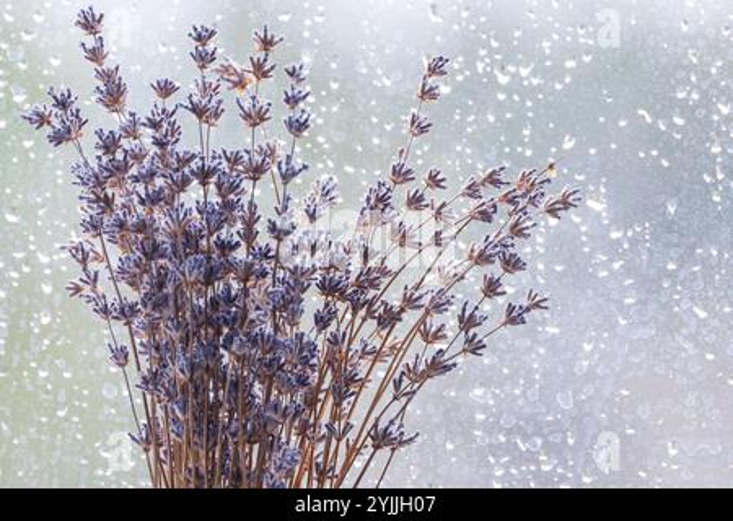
Report the depth difference of pixel (x=707, y=435) with respect to the dried lavender bouquet near (x=274, y=277).
[a] 137.7 centimetres
[b] 21.8 centimetres
[c] 74.5 centimetres
[d] 40.3 centimetres
[b]
Which sits further from the lens, pixel (x=652, y=188) or pixel (x=158, y=121)?
[a] pixel (x=158, y=121)
[b] pixel (x=652, y=188)
[b]
More than 40 centimetres between the camera and pixel (x=671, y=401)?
[a] Yes
[b] No
[a]
How far is it from pixel (x=707, y=435) over to the dried lavender bouquet near (x=274, y=277)?
[a] 68.1 centimetres
[b] 15.0 centimetres
[c] 7.0 centimetres
[d] 32.0 centimetres
[d]
Please give distance of pixel (x=158, y=121) from pixel (x=671, y=401).
[a] 16.2 centimetres
[b] 74.9 centimetres
[c] 34.8 centimetres
[c]
